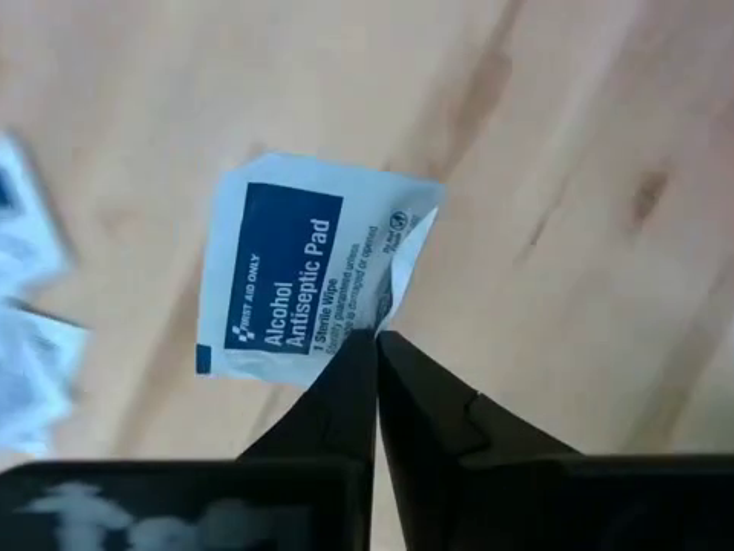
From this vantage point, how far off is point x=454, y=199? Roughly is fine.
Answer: The depth is 0.17 metres.
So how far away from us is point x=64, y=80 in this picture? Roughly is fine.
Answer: 0.16 metres from the camera.
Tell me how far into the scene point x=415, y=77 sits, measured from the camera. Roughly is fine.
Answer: I'd say 0.17 metres.
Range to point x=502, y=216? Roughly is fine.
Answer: Somewhere near 0.17 metres.
